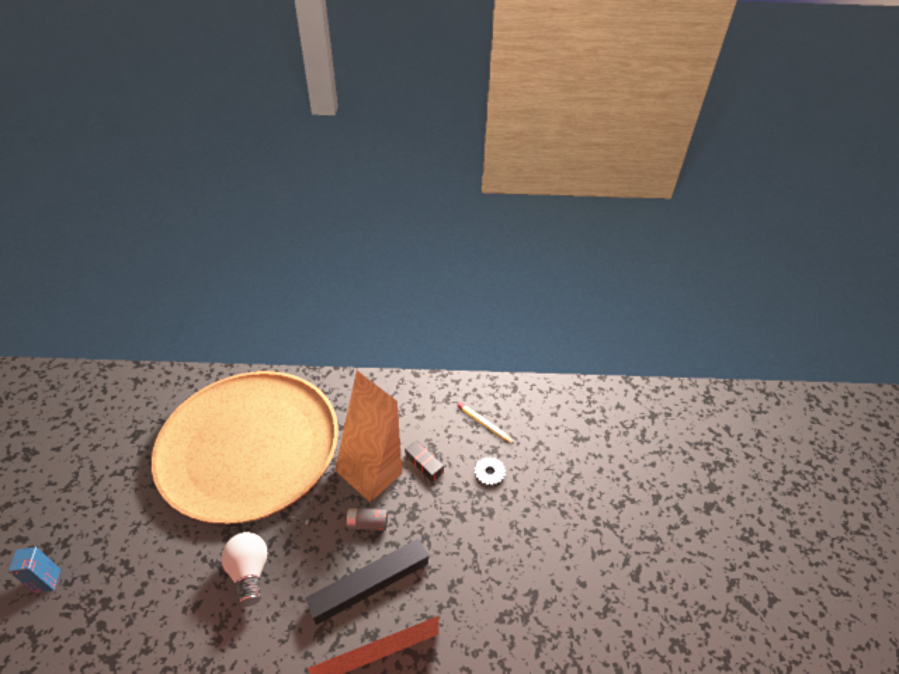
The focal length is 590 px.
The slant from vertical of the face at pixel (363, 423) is 20°.
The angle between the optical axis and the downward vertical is 44°.
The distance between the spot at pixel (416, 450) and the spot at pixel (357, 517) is 12.7 centimeters.
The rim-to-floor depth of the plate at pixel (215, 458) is 1.8 centimeters.
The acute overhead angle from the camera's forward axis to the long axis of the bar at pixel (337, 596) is 59°.
